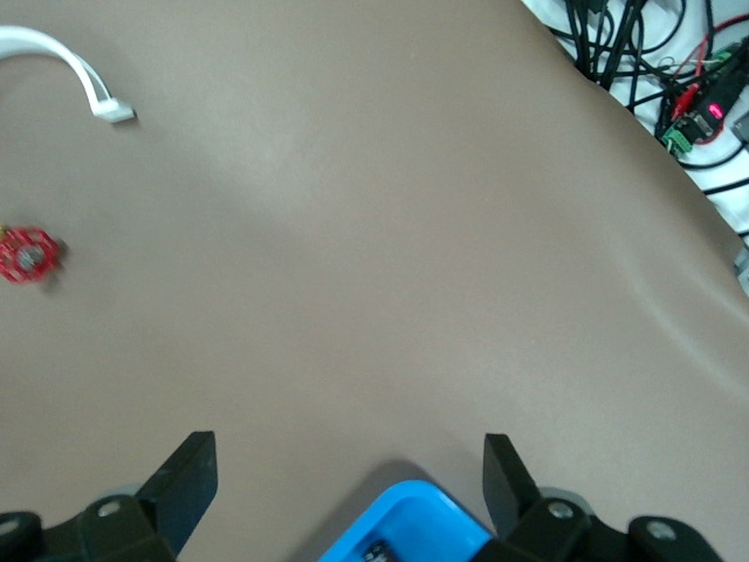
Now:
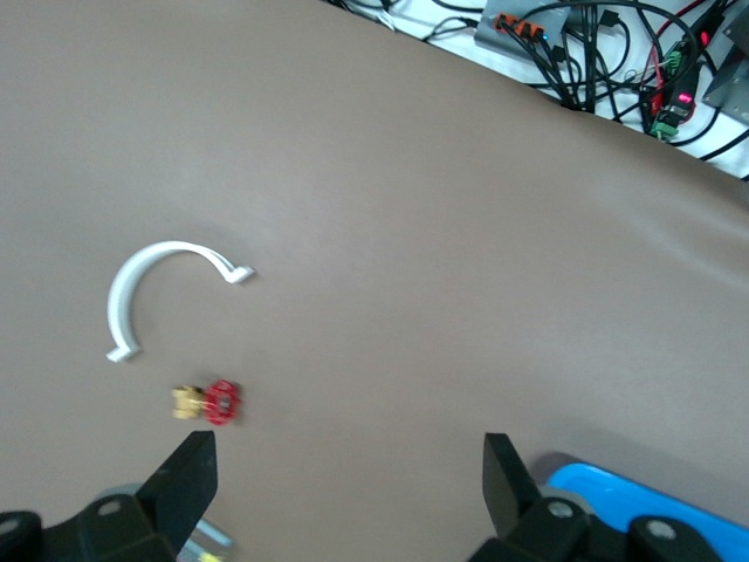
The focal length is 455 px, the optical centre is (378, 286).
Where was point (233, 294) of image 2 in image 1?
[97, 133]
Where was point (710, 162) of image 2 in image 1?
[713, 200]
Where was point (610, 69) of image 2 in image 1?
[646, 46]
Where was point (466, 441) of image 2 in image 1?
[311, 412]
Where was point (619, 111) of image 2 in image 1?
[636, 99]
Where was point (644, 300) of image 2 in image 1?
[576, 326]
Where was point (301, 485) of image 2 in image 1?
[96, 391]
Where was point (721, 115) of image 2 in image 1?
[744, 152]
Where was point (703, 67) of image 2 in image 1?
[747, 88]
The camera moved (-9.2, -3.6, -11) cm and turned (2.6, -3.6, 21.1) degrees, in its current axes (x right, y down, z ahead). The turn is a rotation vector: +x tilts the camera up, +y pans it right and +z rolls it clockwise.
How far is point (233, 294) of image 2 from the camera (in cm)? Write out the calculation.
Same point in image 1: (97, 133)
Lens distortion: small
Without the rotation = (97, 133) rotated by (-2.6, 3.6, -21.1) degrees = (106, 261)
Parallax in x = 106 - 233 = -127 px
Pixels from centre = 106 - 378 = -272 px
Depth = (focal length * move right - pixels from centre * move ahead) / parallax = (455 * (-9.2) - (-272) * (-11)) / (-127) = (-4186 - 2992) / (-127) = -7178 / (-127) = 56.5 cm
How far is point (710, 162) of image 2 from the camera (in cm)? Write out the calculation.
Same point in image 1: (713, 200)
Lens distortion: small
Without the rotation = (713, 200) rotated by (-2.6, 3.6, -21.1) degrees = (701, 94)
Parallax in y = 94 - 162 = -68 px
Pixels from centre = 94 - 286 = -192 px
Depth = (focal length * move down - pixels from centre * move ahead) / parallax = (455 * (-3.6) - (-192) * (-11)) / (-68) = (-1638 - 2112) / (-68) = -3750 / (-68) = 55.1 cm
